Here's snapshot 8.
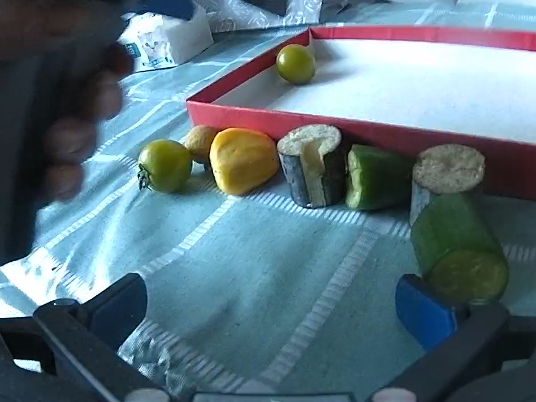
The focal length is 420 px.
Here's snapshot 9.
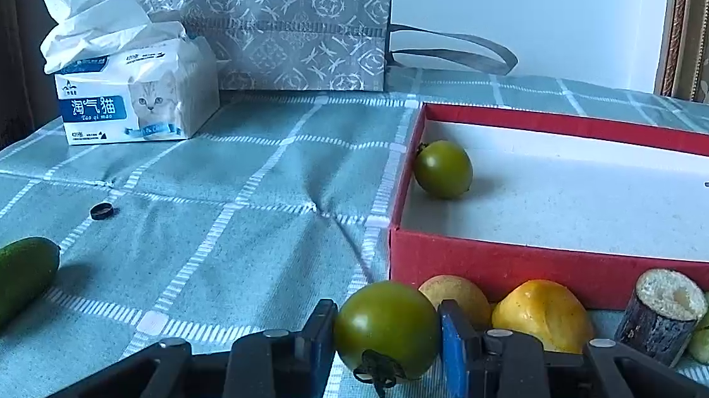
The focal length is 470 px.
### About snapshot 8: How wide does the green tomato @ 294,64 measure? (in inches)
1.4 in

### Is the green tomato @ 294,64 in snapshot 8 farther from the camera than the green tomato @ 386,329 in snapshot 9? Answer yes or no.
yes

